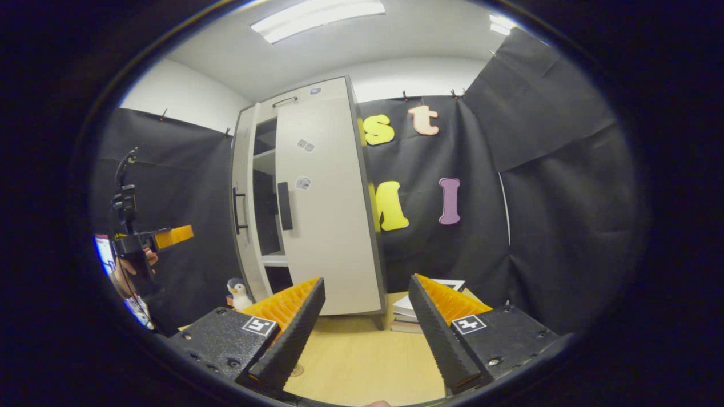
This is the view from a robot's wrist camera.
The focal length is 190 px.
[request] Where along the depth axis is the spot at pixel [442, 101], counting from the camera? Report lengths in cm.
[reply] About 103.0 cm.
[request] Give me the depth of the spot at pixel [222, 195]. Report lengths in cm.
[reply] About 105.3 cm.
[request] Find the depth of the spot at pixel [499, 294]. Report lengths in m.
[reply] About 0.810 m.
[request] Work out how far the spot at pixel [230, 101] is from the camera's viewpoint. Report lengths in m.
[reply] About 1.337 m.
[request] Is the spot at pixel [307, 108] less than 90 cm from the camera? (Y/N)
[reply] Y.
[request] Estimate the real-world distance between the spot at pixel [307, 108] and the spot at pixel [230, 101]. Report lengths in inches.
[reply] About 68.8 in.
